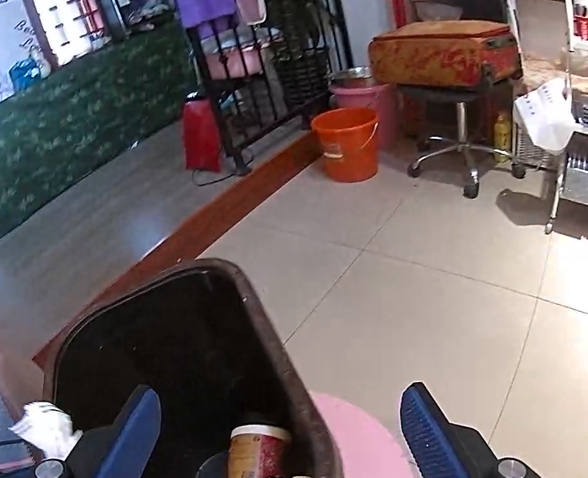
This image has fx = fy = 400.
small white tuft position in the image:
[45, 423]
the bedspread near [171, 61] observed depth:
can't see any bedspread
the spot at pixel [394, 179] z-depth:
165.4 cm
